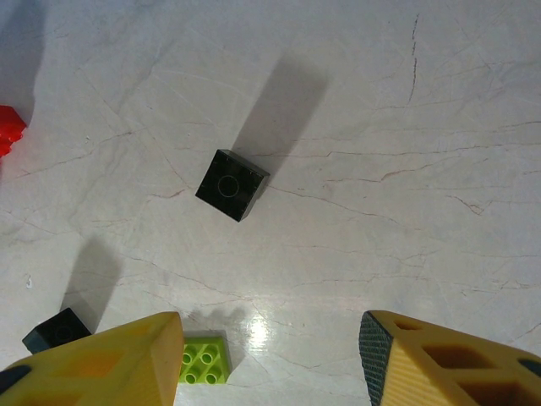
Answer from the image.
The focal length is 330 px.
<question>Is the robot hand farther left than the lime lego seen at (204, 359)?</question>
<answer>No</answer>
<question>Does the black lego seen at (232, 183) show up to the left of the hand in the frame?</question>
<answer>Yes</answer>
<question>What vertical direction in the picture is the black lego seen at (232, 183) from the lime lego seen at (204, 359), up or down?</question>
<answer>up</answer>
